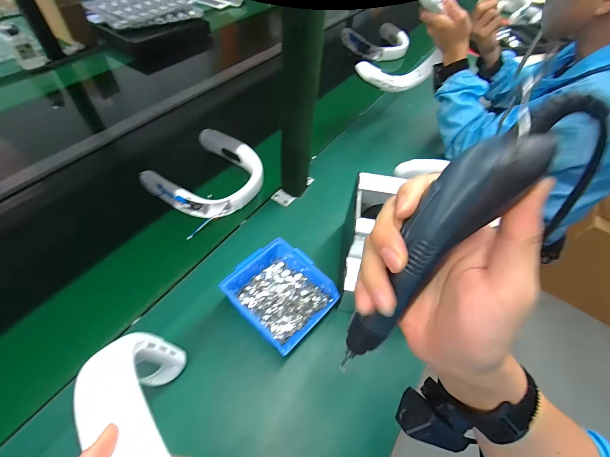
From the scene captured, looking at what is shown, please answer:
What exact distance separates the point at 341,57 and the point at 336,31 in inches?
4.30

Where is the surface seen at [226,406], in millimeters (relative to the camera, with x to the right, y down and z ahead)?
(-106, 241, 396)

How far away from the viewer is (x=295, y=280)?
47.3 cm

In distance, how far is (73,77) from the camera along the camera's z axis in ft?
3.201

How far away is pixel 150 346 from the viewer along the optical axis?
30.7cm

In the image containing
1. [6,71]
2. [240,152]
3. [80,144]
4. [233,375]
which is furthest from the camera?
[6,71]

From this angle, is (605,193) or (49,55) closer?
(605,193)

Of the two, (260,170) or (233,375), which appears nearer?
(233,375)

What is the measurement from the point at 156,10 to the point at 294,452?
1456 millimetres

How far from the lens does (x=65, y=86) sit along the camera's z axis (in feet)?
3.182

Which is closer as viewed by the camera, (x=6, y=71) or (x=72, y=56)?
(x=6, y=71)

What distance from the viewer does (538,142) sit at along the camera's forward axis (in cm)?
15.2

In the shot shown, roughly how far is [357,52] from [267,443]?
127.3 centimetres

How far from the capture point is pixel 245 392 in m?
0.404

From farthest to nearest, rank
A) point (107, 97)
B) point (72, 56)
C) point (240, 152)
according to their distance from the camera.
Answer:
point (107, 97) → point (72, 56) → point (240, 152)

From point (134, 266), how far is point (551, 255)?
1074mm

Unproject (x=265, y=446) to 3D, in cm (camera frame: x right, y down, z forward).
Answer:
(-5.1, 27.8, 37.2)

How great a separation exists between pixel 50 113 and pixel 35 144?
0.438 feet

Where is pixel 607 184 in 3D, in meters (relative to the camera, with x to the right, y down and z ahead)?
(0.648, -0.094, 0.626)

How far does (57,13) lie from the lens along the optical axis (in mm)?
901

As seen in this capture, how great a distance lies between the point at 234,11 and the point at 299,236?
4.456ft

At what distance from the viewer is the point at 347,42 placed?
1172mm

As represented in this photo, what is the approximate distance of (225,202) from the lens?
568 millimetres
